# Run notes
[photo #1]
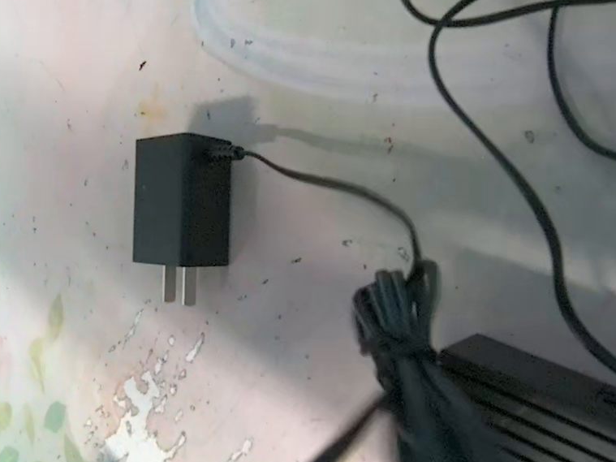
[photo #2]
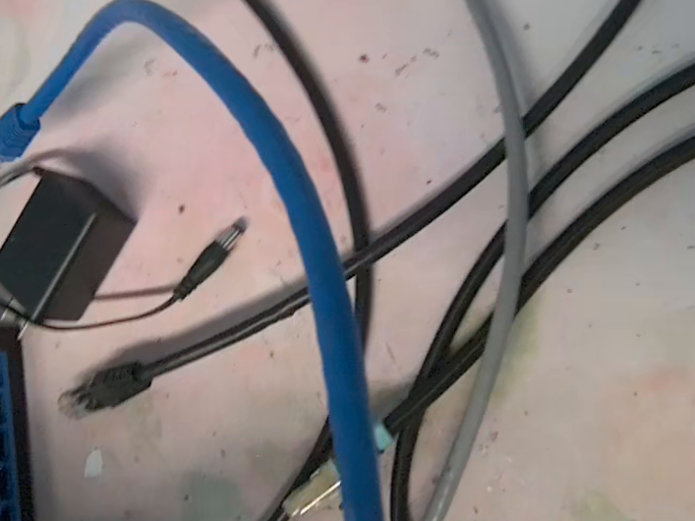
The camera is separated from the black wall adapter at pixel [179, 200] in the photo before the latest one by 21.4 cm.
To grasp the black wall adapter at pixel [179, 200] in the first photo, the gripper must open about 4.0 cm.
